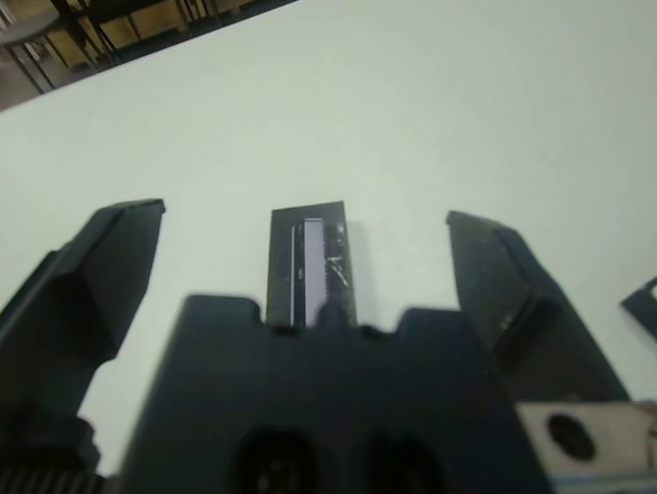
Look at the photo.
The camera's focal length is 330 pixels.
Tell me if pixel (620, 151) is beyond 20 centimeters from the camera. Yes or no?
yes
So which is further, pixel (148, 340) or pixel (577, 104)? Reply in plain English.
Pixel (577, 104) is more distant.
From the camera, how far is pixel (177, 227) (centimetres)? Reply in plain English.
Around 27.7 centimeters.
Depth to pixel (92, 36), please. Use centimetres. Reply in plain English.
Looks like 193.3 centimeters.
Depth reading at pixel (588, 241) (centimetres)? Reply in plain English.
Approximately 22.4 centimeters.
Depth reading at pixel (121, 374) (centimetres)? Reply in plain English.
The camera is 21.4 centimeters from pixel (121, 374).
